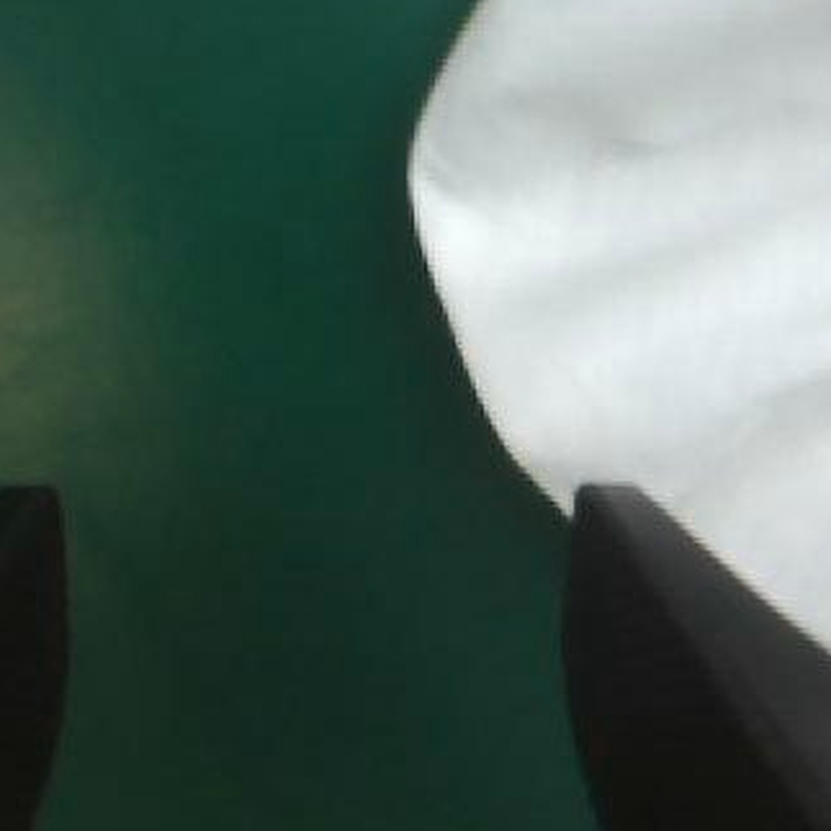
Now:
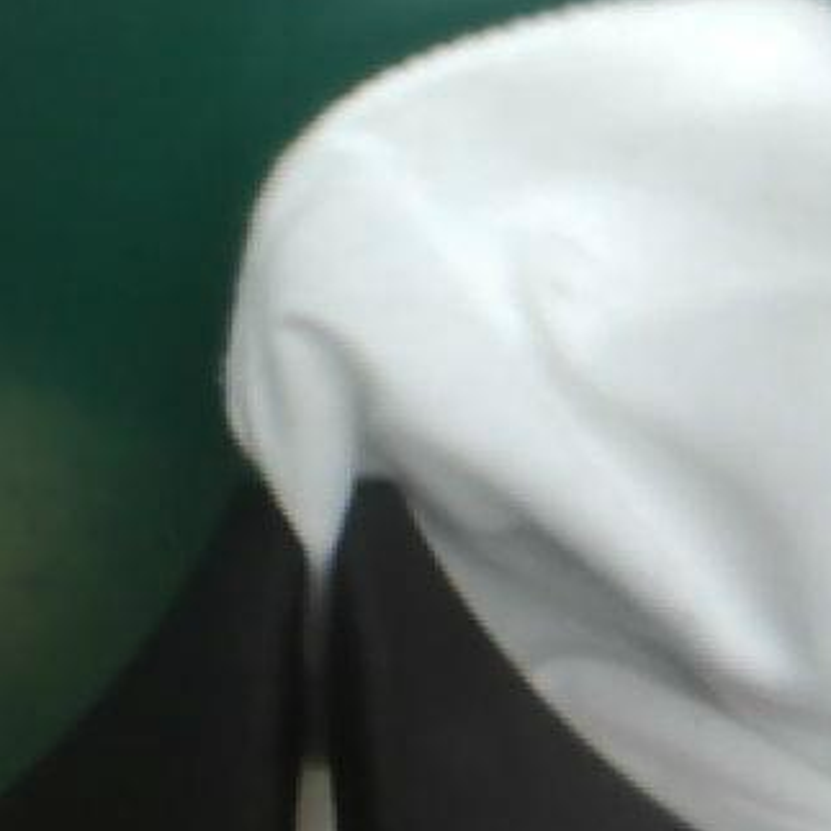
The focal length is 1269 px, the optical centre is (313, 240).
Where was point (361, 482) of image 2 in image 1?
moved
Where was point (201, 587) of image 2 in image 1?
on the gripper
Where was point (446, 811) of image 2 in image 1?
on the gripper
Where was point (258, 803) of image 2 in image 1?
on the gripper
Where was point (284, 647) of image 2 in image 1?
on the gripper
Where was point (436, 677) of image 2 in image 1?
on the gripper
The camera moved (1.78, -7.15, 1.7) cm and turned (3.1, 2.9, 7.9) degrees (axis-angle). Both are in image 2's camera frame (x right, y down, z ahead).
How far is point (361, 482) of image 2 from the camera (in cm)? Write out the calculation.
Match in image 1: it moved, so can't triangulate
Depth ≈ 11.5 cm
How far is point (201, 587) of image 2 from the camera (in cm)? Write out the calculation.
Match in image 1: it moves with the camera, so can't triangulate
Depth ≈ 9.5 cm
